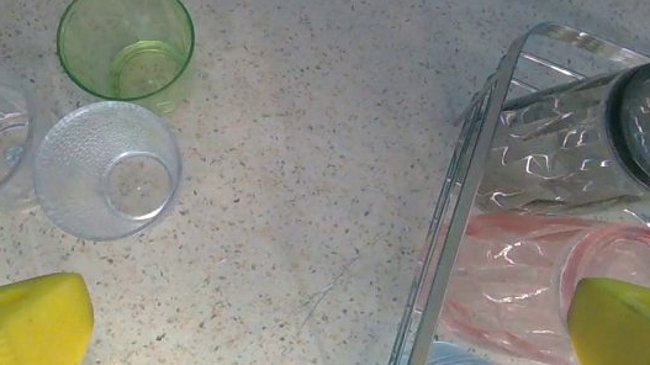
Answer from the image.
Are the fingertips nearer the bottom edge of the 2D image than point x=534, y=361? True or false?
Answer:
false
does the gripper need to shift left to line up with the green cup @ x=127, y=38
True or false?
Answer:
true
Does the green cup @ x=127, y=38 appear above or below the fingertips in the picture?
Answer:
above
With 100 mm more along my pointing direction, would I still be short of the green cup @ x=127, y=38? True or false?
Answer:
true
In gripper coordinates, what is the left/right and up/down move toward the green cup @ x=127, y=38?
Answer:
left by 140 mm, down by 24 mm
